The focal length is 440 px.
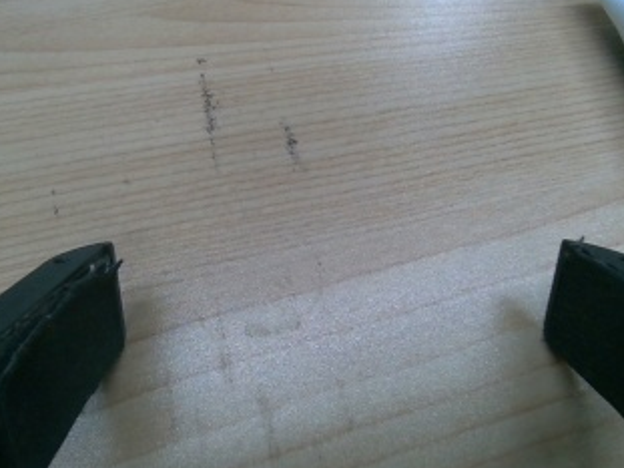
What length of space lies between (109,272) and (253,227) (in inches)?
1.50

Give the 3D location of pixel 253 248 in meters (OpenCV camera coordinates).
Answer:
(-0.014, 0.003, 0.104)

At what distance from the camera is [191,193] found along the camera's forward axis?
0.360ft

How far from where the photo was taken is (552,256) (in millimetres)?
107

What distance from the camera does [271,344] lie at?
94mm

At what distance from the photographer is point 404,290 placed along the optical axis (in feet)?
0.332

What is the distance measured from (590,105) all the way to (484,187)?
4.6 cm

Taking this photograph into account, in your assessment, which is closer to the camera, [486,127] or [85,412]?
[85,412]

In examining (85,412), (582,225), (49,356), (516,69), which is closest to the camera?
(49,356)

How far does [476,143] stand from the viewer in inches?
4.75

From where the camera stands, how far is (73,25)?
13.6 cm

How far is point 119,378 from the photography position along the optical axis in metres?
0.089

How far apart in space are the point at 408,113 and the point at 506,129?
0.089 ft

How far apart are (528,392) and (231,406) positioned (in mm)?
62

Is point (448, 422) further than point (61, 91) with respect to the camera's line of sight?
No

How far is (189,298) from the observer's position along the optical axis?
0.098 m

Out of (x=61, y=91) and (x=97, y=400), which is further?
(x=61, y=91)

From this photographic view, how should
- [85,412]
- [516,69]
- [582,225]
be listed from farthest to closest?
1. [516,69]
2. [582,225]
3. [85,412]

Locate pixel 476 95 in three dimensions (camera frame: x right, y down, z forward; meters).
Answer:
(0.047, -0.040, 0.129)

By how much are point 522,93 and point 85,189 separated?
12.5 centimetres

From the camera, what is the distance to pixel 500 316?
100mm

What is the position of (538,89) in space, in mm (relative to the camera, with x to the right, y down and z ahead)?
(66, -42, 131)

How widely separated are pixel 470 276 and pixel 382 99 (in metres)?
0.056
